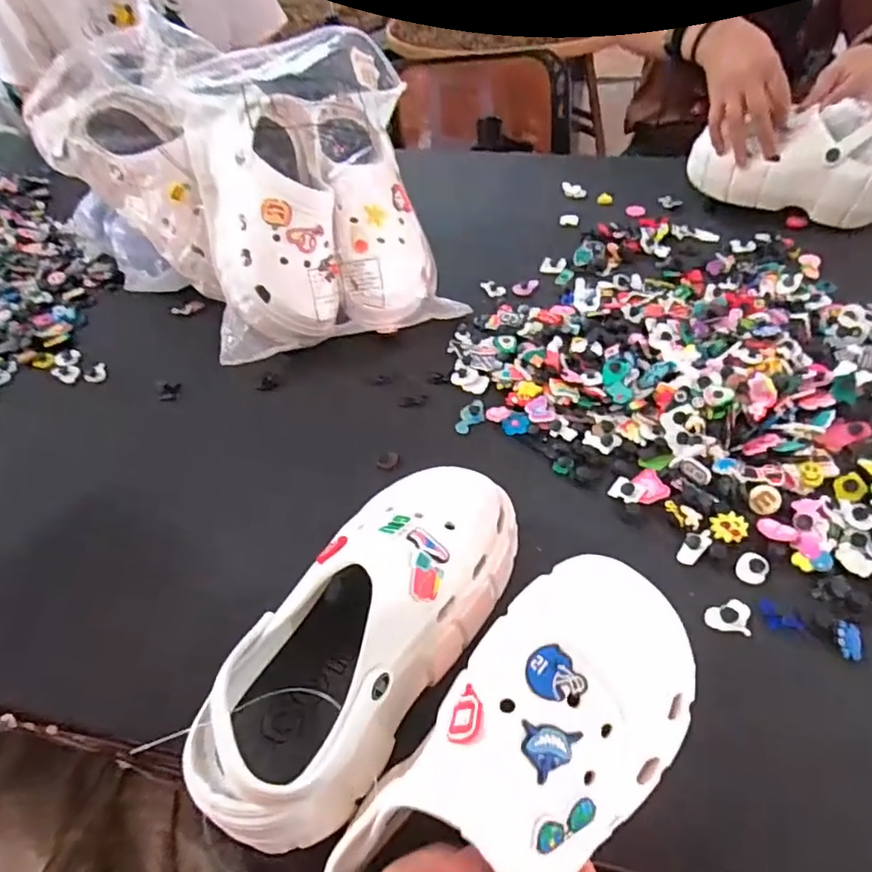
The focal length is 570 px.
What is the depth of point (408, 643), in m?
0.29
